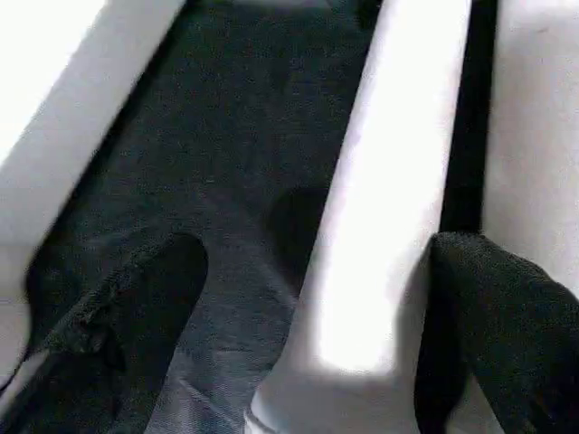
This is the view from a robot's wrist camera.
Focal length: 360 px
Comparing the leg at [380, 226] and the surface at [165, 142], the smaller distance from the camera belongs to the leg at [380, 226].
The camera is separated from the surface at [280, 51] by 0.168 m.
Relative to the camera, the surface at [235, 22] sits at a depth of 0.178 m.
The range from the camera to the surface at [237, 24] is 0.177 m.
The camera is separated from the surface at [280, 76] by 0.165 m.
